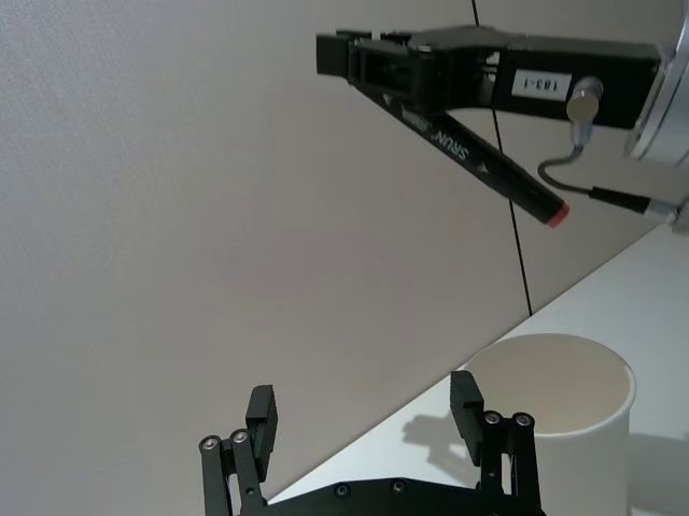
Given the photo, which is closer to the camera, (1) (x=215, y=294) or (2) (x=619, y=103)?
(2) (x=619, y=103)

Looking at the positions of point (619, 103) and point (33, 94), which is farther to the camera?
point (33, 94)

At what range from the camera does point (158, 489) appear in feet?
1.045

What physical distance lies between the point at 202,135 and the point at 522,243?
1.189 feet

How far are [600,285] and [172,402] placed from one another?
19.73 inches

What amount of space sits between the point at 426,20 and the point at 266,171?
209mm

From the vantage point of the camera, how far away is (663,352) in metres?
0.387

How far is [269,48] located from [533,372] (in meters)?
0.293

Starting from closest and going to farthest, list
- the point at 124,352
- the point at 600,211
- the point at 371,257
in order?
the point at 124,352, the point at 371,257, the point at 600,211

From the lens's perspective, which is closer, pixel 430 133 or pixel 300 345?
pixel 430 133

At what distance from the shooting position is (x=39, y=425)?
27.5cm

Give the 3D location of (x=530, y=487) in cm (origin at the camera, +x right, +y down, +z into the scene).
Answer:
(5.3, 6.9, 12.2)

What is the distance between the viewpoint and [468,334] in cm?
46.2

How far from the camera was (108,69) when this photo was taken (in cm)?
26.9

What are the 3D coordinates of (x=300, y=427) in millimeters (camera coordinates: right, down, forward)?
(-40, 155, 373)

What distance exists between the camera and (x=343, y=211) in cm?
36.7

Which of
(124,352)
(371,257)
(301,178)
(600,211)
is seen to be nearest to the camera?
(124,352)

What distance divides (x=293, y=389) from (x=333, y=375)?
39 millimetres

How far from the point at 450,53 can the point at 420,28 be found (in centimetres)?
25.3

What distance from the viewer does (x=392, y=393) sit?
420mm

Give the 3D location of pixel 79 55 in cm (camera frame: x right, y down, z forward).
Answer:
(-16.6, -12.2, 26.0)

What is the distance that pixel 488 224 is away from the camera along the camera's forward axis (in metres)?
0.454

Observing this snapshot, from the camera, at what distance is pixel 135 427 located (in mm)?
305
